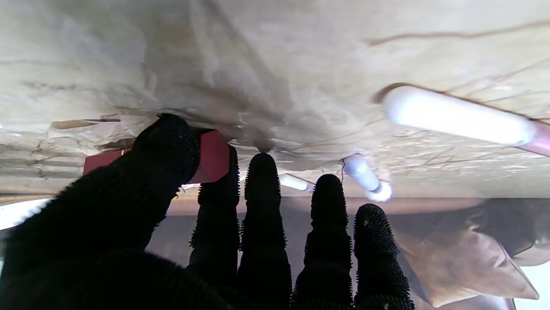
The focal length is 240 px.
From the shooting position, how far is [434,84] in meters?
0.070

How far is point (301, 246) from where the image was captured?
1.422 feet

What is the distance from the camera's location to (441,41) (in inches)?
2.09

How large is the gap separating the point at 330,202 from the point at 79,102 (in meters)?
0.114

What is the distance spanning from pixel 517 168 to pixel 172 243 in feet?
1.597

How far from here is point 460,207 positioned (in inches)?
17.65

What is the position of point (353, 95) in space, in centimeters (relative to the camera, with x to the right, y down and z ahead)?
(2.8, -2.2, 7.7)

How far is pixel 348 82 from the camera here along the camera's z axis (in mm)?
69

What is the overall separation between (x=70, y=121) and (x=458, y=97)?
149 millimetres

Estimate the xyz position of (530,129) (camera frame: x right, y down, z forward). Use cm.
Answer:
(9.8, -1.3, 8.6)

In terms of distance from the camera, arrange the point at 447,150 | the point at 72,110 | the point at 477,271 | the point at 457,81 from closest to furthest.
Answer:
1. the point at 457,81
2. the point at 72,110
3. the point at 447,150
4. the point at 477,271

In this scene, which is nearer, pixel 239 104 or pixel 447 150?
pixel 239 104

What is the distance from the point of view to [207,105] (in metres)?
0.084

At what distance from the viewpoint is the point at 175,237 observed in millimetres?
450

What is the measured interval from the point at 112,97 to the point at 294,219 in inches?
16.12

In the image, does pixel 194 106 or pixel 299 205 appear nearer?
pixel 194 106

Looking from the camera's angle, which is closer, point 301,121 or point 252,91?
point 252,91

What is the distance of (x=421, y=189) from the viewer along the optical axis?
0.334 meters

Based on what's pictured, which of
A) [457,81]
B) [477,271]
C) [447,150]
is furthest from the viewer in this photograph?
[477,271]

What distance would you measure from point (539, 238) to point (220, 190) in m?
0.618

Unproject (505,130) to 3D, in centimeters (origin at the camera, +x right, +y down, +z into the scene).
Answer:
(8.4, -1.2, 8.2)

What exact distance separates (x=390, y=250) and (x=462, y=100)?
0.069 metres

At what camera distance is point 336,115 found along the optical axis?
9.1cm
